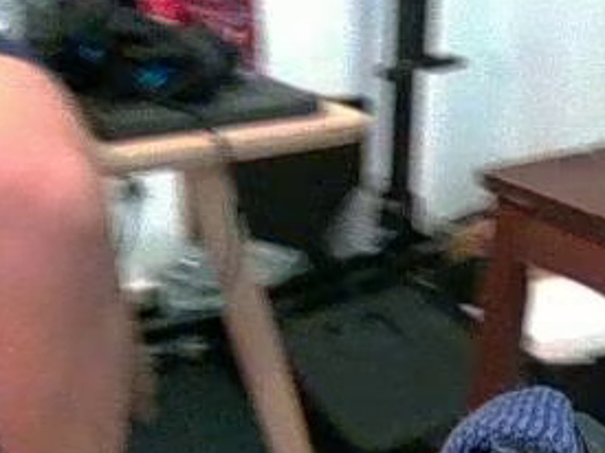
<question>How far off is pixel 148,155 from whoever took this picture? Give it in centimetres.</question>
<answer>79 centimeters.</answer>
<question>Which is closer: pixel 291,401, pixel 58,427?</question>
<answer>Pixel 58,427.</answer>
<question>From this vantage point, how far off is pixel 529,188? Give it in centimetres.</question>
<answer>79 centimeters.</answer>
<question>dist pixel 302,111 to pixel 150,5? Give it in centimetres.</question>
<answer>21 centimeters.</answer>
<question>how far is pixel 214,16 from pixel 291,401 in real life
Give it in centimetres.</question>
<answer>43 centimeters.</answer>
